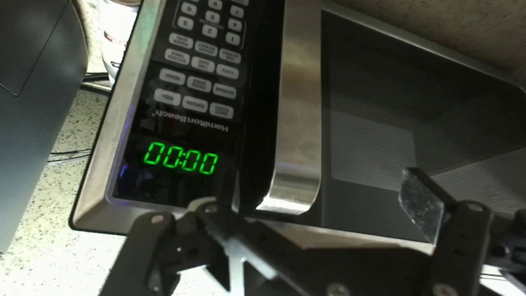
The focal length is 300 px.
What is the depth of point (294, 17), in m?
0.219
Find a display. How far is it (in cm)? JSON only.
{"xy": [187, 160], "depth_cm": 19.4}
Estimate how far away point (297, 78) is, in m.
0.199
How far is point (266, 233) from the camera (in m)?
0.093
